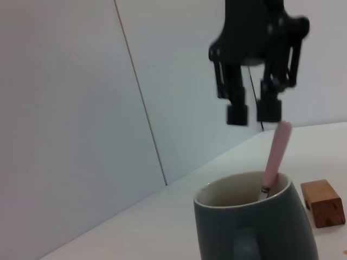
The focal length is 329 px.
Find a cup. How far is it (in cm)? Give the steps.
Location: (255, 228)
Edges: (195, 215), (306, 215)
Size in the image = 306 − 195 = 111 px
True size ≈ 8.2 cm
Distance from the camera = focal length × true size ÷ size in the image = 329 × 8.2 ÷ 111 = 24.3 cm
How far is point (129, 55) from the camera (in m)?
0.610
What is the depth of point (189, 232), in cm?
43.0
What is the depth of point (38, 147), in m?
0.485
